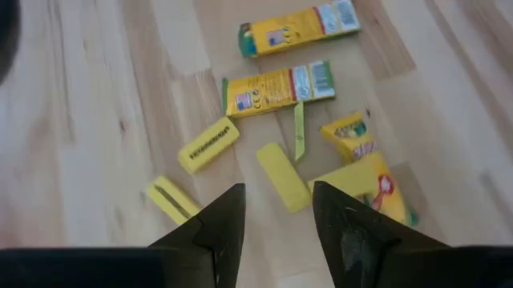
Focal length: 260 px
Q1. Tell me which way, left or right, the TCP should go for the yellow crayon box seen at x=325, y=21. Reply in plain English.
A1. The answer is right.

Q2. Which way should the end effector shift to line up with the yellow eraser seen at x=214, y=140, left or right? Reply in plain English.
A2. That's left.

Q3. How far is the pale yellow rectangular eraser-like block seen at x=170, y=198 beyond where the jaws currently end, along the gripper axis in mm? Reply in plain English.
A3. 101 mm from the fingertips.

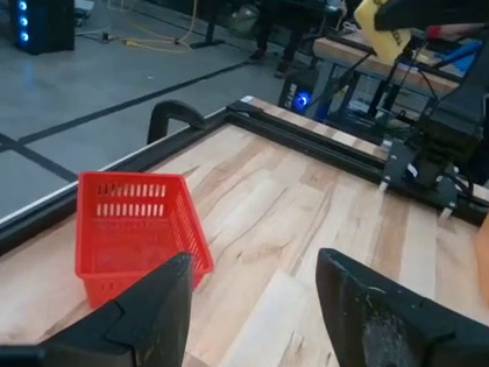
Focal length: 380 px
Q4. Tell me which way, left or right, the TCP should go for the pale yellow rectangular eraser-like block seen at x=389, y=42. Reply in plain English.
A4. The answer is right.

Q5. How far is the pale yellow rectangular eraser-like block seen at x=389, y=42 beyond where the jaws currently end, along the gripper axis in mm? Reply in plain English.
A5. 171 mm from the fingertips.

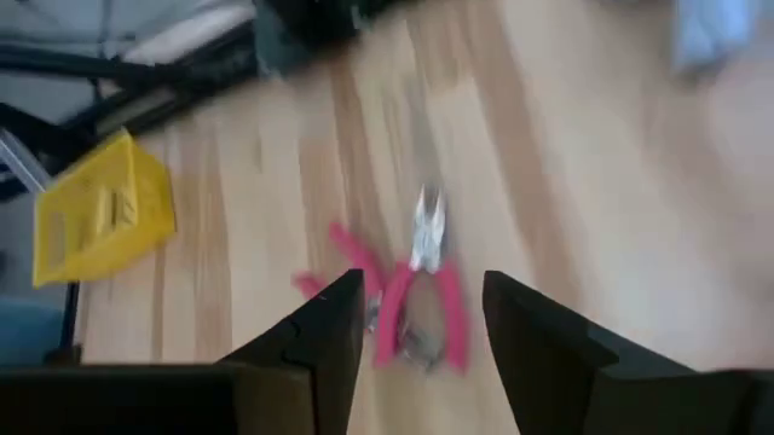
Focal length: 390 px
Q6. Tell me which way, left or right, the TCP should go for the red-handled pliers seen at x=426, y=260. Reply in plain English.
A6. The answer is right.

Q7. How far is the red-handled pliers seen at x=426, y=260 beyond where the jaws currently end, along the gripper axis in mm? Reply in plain English.
A7. 172 mm from the fingertips.

